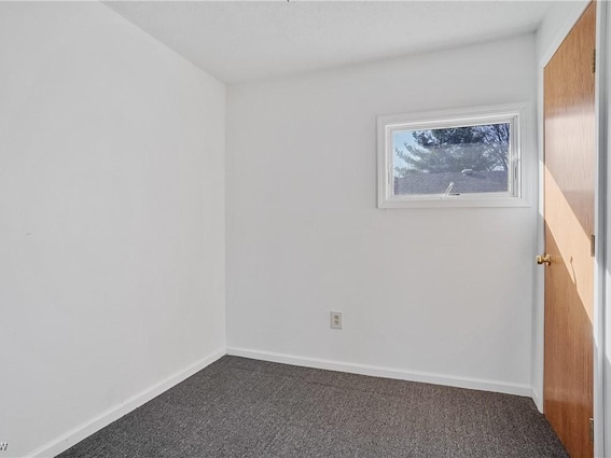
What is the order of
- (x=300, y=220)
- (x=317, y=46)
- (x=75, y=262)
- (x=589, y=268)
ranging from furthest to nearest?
(x=300, y=220) > (x=317, y=46) > (x=75, y=262) > (x=589, y=268)

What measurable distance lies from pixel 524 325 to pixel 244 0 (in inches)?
101

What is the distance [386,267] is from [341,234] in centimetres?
41

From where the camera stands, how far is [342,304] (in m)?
2.81

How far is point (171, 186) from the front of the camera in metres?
2.52

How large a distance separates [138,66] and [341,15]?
4.10 feet

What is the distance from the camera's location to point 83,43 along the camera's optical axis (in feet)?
6.15

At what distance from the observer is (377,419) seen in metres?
2.09

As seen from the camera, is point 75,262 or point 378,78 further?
point 378,78

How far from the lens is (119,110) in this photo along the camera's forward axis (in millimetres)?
2094

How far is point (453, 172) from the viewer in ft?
8.49

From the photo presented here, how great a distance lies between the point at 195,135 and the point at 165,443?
6.61 ft

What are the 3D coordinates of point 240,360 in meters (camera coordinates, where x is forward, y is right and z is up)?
(2.97, -0.53, -1.07)

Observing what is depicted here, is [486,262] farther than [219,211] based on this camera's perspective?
No

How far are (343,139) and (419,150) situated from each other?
21.9 inches

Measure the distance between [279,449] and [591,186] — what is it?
180 cm

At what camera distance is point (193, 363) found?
2716mm

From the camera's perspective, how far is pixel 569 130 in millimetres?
1768

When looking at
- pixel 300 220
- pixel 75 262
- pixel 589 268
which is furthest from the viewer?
pixel 300 220

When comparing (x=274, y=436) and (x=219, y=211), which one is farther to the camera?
(x=219, y=211)

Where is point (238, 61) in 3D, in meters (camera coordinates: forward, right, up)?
(2.68, -0.49, 1.22)

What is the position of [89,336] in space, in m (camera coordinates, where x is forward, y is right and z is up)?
(1.92, -1.15, -0.57)

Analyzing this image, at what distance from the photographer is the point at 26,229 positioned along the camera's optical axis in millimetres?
1619
